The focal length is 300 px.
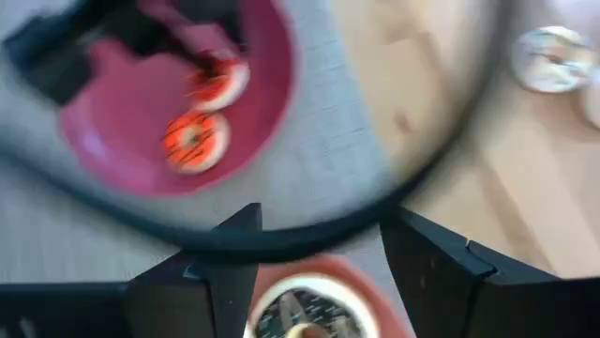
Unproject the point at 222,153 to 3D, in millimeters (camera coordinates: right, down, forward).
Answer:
(-59, -12, 238)

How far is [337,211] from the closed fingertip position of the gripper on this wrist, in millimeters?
122

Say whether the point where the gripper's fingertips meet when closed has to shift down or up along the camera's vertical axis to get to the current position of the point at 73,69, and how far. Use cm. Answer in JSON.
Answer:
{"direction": "up", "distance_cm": 6.5}

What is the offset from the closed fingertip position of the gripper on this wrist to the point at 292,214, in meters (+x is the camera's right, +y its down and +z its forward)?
(-0.015, 0.016, 0.123)

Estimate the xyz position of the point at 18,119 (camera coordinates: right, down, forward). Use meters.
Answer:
(-0.254, -0.045, 0.274)

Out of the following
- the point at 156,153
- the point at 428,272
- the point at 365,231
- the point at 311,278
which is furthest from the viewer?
the point at 156,153

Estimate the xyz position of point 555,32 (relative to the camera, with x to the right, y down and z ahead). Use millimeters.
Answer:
(184, -98, 218)

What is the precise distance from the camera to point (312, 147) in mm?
240

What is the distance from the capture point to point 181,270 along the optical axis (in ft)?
0.199

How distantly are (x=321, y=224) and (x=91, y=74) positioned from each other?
6.60 inches

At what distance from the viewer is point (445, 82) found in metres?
0.239

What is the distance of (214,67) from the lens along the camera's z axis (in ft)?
0.711

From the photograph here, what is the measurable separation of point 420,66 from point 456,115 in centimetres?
4.8

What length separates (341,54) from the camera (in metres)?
0.251

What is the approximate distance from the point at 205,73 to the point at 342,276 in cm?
16.7

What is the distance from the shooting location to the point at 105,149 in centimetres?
24.7

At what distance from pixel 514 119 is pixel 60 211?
1.215 ft

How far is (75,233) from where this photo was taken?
0.250 meters

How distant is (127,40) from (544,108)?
0.282 m

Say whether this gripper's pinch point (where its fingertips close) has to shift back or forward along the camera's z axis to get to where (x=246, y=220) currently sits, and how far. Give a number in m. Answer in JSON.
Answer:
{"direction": "back", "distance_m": 0.020}

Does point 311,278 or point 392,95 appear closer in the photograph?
point 311,278

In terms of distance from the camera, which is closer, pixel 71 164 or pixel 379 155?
pixel 379 155

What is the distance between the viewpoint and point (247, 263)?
0.271ft

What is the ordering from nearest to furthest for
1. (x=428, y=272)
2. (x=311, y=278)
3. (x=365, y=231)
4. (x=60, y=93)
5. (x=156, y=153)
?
(x=428, y=272), (x=60, y=93), (x=311, y=278), (x=365, y=231), (x=156, y=153)

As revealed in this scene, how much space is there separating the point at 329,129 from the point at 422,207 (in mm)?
91

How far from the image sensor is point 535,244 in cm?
21.2
